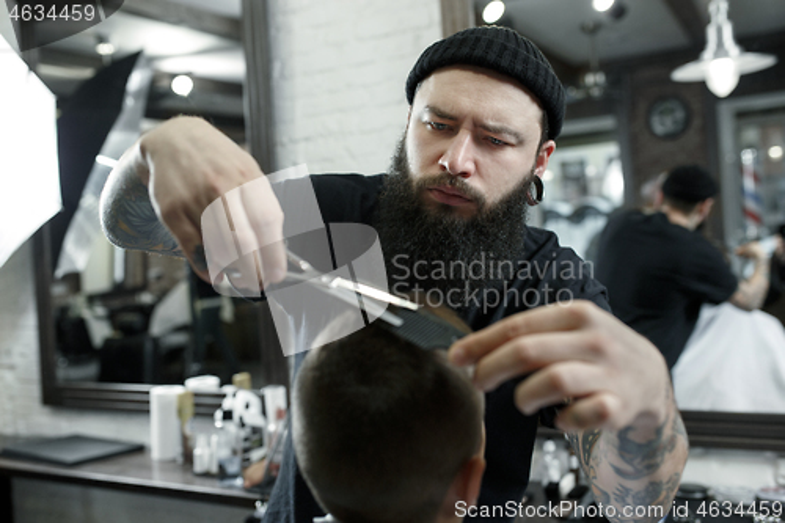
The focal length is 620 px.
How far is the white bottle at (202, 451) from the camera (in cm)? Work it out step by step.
Opposite edges: (201, 433), (201, 474)
True size ~ 15.8 cm
Apparent size = 474 - 433 = 41 px
Depth = focal length * true size / apparent size = 620 * 15.8 / 41 = 238.9 cm
